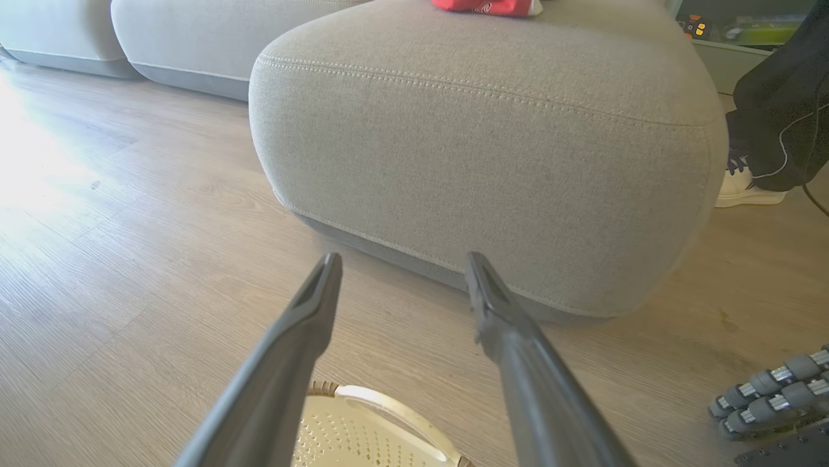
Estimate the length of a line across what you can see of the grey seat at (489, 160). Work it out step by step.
Actual span ~ 53.7 cm
Opposite edges: (260, 160), (724, 160)
Span in the image = 724 - 260 = 464 px
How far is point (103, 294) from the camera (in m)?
0.52
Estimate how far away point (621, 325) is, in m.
0.49
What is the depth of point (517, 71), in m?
0.29
